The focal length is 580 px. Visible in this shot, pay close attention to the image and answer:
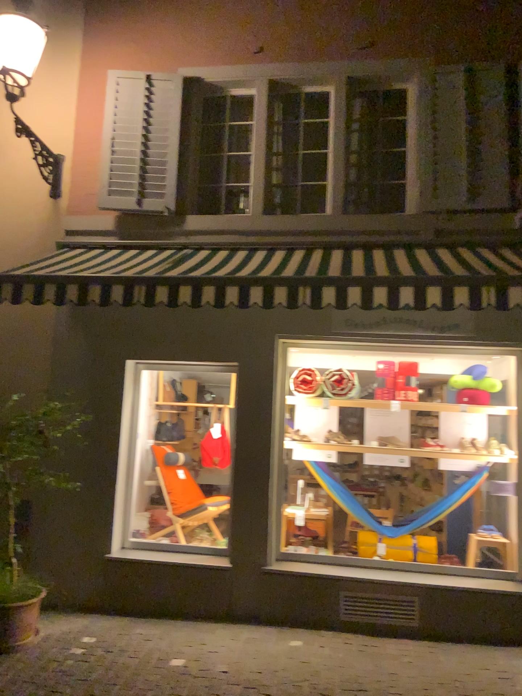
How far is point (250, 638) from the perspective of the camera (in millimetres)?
4438

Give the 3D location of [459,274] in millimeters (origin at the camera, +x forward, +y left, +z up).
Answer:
(3879, -1339, 442)

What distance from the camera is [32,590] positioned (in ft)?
14.1

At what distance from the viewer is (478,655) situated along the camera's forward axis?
4305 millimetres

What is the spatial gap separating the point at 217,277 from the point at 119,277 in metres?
0.71

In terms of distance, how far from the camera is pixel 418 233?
4.76 metres

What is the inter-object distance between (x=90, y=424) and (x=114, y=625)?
5.27ft

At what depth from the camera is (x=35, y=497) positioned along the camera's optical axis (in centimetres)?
462

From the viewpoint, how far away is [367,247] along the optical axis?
4.49 meters

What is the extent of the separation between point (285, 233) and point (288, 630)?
10.8 feet

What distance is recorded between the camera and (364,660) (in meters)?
4.03

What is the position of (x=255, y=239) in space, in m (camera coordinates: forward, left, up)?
(4.86, 0.04, 0.85)

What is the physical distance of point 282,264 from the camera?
4.28m

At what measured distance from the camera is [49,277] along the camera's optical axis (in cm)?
424

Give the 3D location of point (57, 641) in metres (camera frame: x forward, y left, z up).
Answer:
(4.25, 1.49, -2.21)
